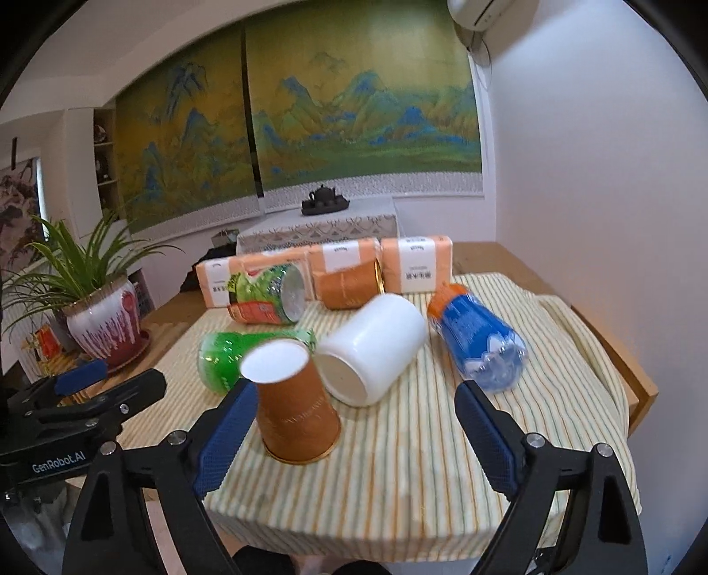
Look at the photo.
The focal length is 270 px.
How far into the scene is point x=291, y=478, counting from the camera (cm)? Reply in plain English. It's roughly 18 centimetres from the lens.
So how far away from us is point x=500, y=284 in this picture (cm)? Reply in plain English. Estimated at 42 centimetres.
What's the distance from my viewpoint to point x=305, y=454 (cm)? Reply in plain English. Close to 19 centimetres.
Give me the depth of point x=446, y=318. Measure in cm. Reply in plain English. Depth: 27 centimetres.
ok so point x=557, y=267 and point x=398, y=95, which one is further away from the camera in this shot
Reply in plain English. Point x=398, y=95 is further.
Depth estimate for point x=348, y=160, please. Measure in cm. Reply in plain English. The depth is 154 centimetres.
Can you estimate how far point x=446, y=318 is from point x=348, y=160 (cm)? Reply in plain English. The distance is about 158 centimetres.
